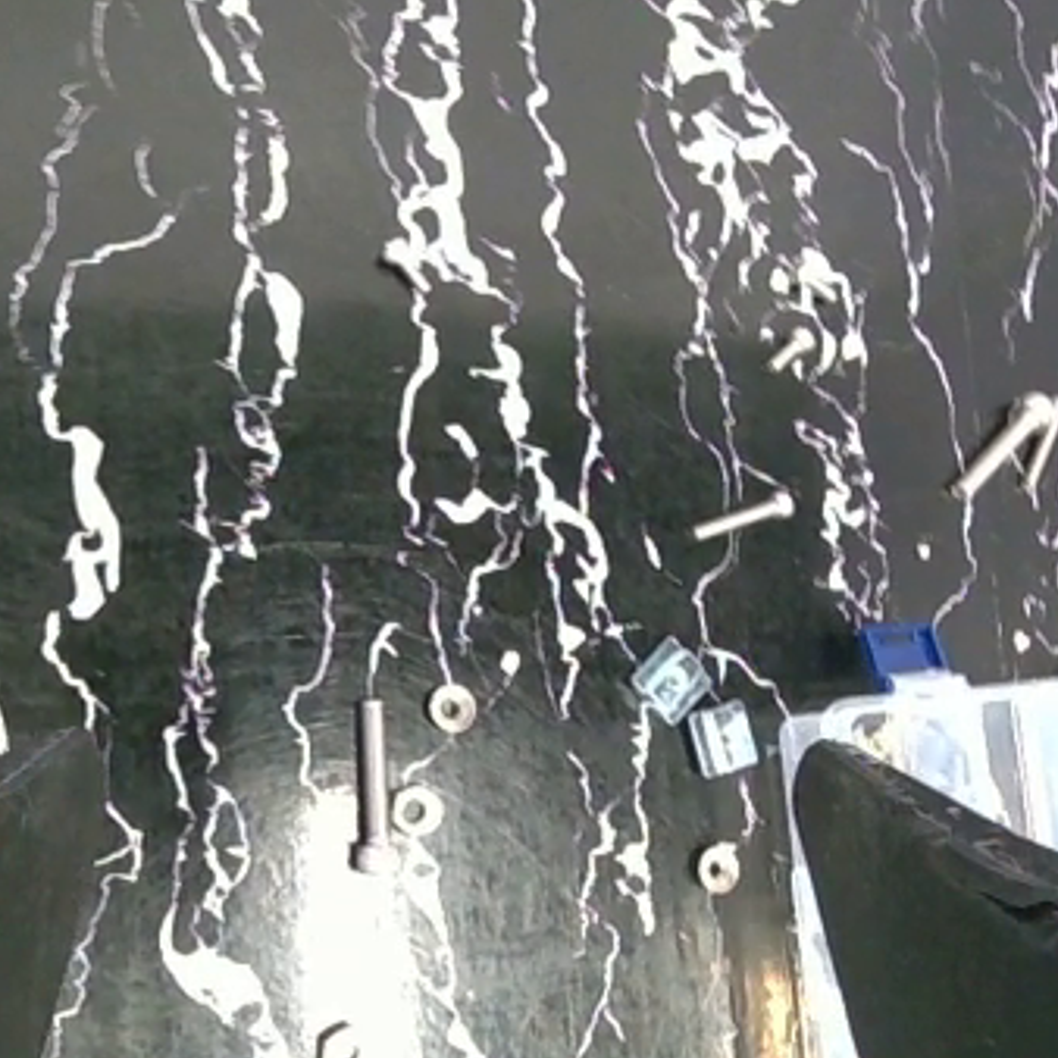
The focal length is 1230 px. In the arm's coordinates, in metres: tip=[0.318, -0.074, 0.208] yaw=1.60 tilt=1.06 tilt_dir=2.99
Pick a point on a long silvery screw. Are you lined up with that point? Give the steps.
Long silvery screw: at (1034, 411)
Spot straight below the gripper: (231, 788)
Offset right in the picture ≈ 0.269 m
Offset up in the picture ≈ 0.134 m
Picture right, in the arm's axes = (cos(yaw), sin(yaw)) = (cos(1.60), sin(1.60)) = (-0.029, 1.000)
Picture up, in the arm's axes = (-sin(yaw), cos(yaw)) = (-1.000, -0.029)
Move = offset right × picture right + offset up × picture up = 0.269 × (-0.029, 1.000) + 0.134 × (-1.000, -0.029) = (-0.142, 0.265) m
Target = tip + move = (0.318, -0.074) + (-0.142, 0.265) = (0.176, 0.191) m
Length of the move = √((-0.142)² + 0.265²) = 0.301 m
Lined up (within 0.02 m)? 0.301 ≥ 0.02, so no
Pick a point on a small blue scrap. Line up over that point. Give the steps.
Small blue scrap: at (671, 677)
Spot straight below the gripper: (231, 788)
Offset right in the picture ≈ 0.131 m
Offset up in the picture ≈ 0.035 m
Picture right, in the arm's axes = (cos(yaw), sin(yaw)) = (cos(1.60), sin(1.60)) = (-0.029, 1.000)
Picture up, in the arm's axes = (-sin(yaw), cos(yaw)) = (-1.000, -0.029)
Move = offset right × picture right + offset up × picture up = 0.131 × (-0.029, 1.000) + 0.035 × (-1.000, -0.029) = (-0.039, 0.130) m
Target = tip + move = (0.318, -0.074) + (-0.039, 0.130) = (0.279, 0.056) m
Length of the move = √((-0.039)² + 0.130²) = 0.136 m
Lined up before moving (within 0.02 m)? 0.136 ≥ 0.02, so no
